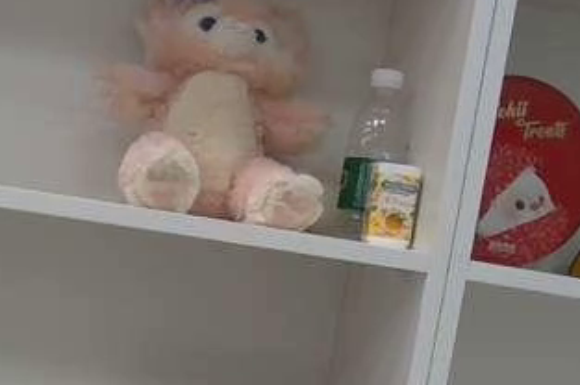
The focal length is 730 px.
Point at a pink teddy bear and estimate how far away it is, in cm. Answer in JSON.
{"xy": [215, 80], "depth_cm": 74.2}
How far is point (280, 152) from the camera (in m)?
0.775
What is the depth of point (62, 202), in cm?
61.0
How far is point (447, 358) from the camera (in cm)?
66.4
